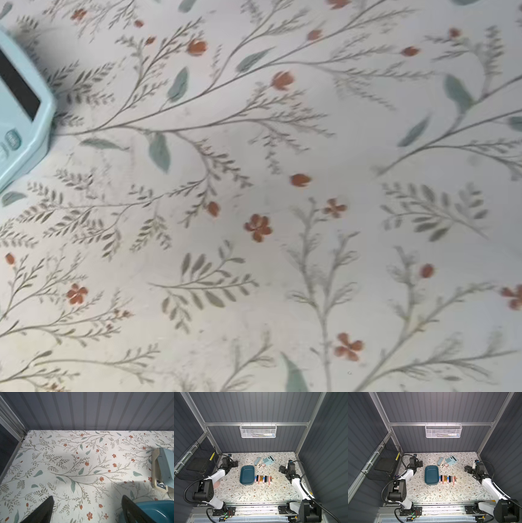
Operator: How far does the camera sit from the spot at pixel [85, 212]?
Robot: 28.0 cm
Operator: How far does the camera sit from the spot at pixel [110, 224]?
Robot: 27.5 cm
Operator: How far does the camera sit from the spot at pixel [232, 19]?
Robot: 34.1 cm
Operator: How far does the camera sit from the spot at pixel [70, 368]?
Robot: 23.8 cm
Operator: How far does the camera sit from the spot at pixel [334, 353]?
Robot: 24.5 cm
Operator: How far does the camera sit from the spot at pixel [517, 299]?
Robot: 25.8 cm
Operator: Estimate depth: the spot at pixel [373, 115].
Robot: 30.3 cm
